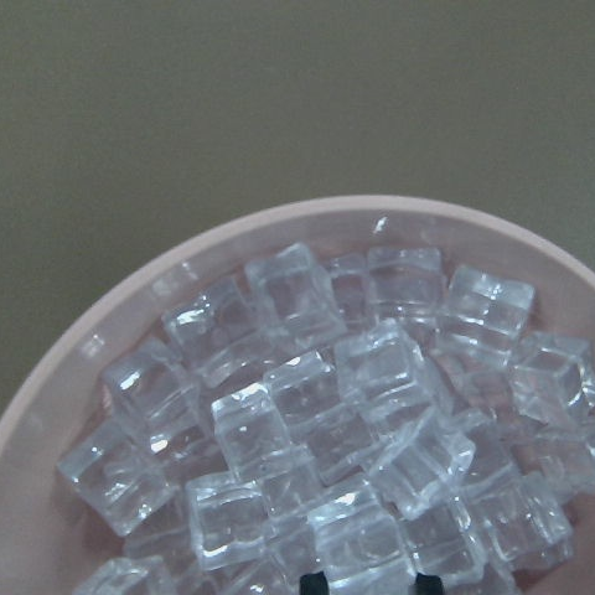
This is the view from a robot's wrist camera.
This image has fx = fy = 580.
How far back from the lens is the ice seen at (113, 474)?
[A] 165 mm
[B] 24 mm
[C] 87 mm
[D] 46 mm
[A] 165 mm

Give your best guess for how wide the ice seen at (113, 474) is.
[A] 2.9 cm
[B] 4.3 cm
[A] 2.9 cm

